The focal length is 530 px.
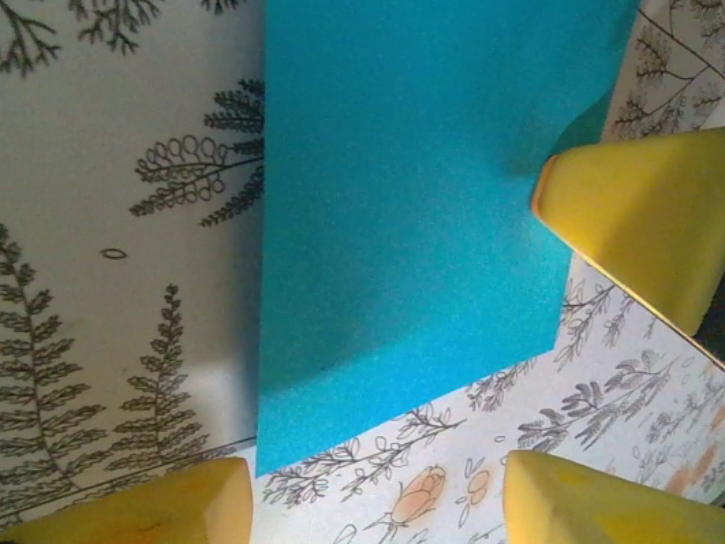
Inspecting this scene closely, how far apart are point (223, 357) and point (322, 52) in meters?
0.05

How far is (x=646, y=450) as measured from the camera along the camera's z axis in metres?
0.24

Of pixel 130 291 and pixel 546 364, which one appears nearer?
pixel 130 291

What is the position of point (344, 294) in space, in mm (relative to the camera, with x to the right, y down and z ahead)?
(-3, 4, 102)

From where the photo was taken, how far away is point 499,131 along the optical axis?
0.366 feet

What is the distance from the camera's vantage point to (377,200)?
9.9 cm

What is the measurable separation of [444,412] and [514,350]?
2.6 centimetres

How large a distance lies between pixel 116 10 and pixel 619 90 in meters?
0.12

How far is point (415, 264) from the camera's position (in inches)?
4.34

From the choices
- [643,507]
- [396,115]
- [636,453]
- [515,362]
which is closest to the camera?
[643,507]

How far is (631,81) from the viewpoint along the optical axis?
0.14 m

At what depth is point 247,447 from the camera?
102 mm

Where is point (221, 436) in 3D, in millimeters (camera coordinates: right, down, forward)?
(-26, 30, 98)

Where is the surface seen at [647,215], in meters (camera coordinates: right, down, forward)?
(0.049, -0.010, 0.091)

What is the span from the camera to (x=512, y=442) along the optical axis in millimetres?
164

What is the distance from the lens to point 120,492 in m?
0.08

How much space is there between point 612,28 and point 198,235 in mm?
106

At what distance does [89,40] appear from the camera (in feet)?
0.22

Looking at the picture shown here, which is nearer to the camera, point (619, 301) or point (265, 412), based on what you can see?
point (265, 412)

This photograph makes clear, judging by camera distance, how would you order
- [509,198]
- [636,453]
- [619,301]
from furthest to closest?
1. [636,453]
2. [619,301]
3. [509,198]

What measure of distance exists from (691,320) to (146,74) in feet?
0.29

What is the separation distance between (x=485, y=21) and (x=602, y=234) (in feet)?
0.15

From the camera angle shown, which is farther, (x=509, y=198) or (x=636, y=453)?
(x=636, y=453)
